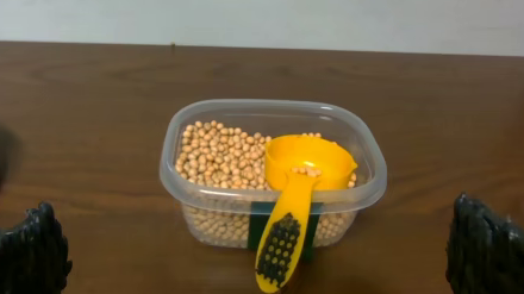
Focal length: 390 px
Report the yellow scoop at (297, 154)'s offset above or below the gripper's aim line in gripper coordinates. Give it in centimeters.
For the arm to point straight at the yellow scoop at (297, 154), its up/down shift in the end effector's frame is 9.0 cm down.
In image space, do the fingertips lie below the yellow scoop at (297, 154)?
Yes.
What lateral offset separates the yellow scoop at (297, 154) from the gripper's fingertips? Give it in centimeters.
Roughly 3.8 cm right for the yellow scoop at (297, 154).
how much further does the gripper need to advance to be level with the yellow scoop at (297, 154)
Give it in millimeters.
Approx. 192 mm.
